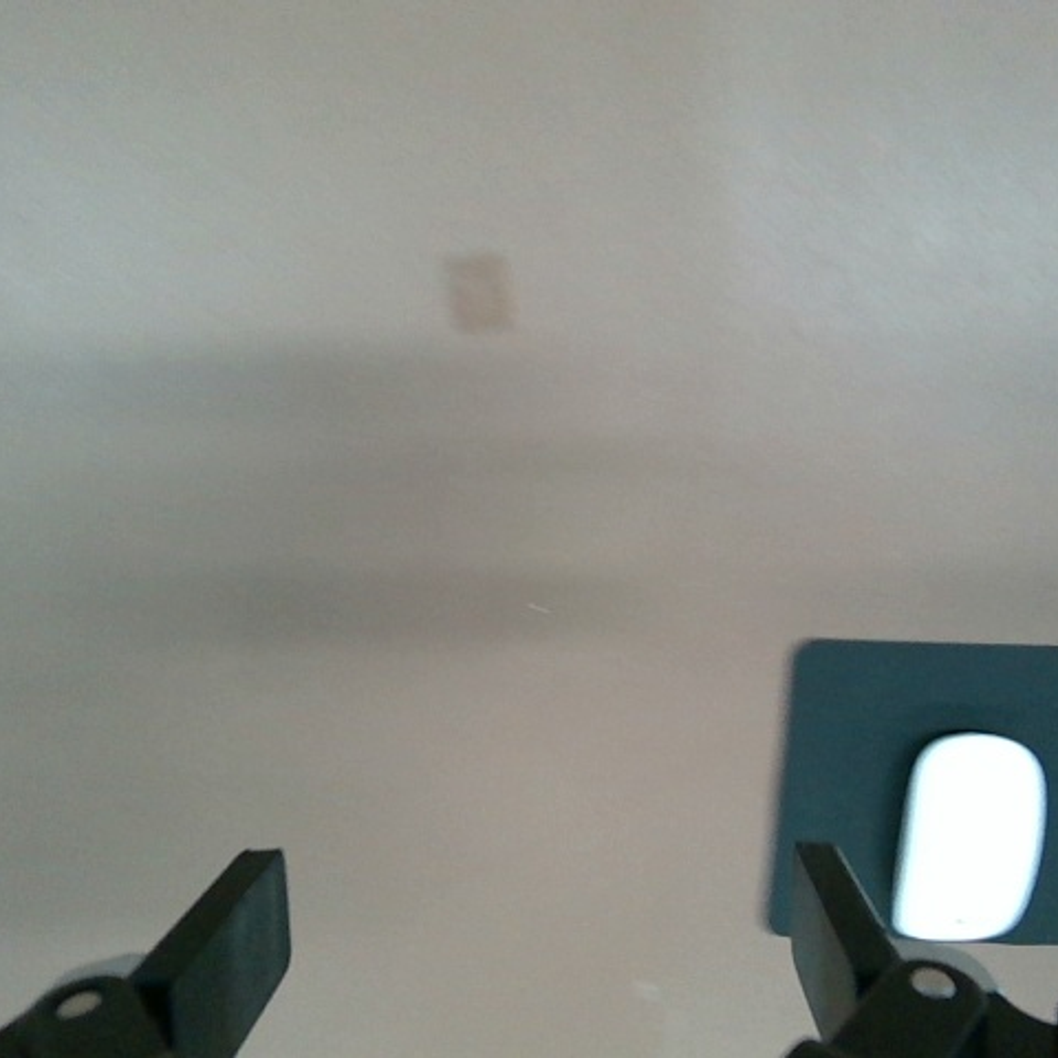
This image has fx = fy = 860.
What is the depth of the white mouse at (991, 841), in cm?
41.5
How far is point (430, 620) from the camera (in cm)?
38.5
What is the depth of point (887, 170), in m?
0.329
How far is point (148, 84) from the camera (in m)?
0.323
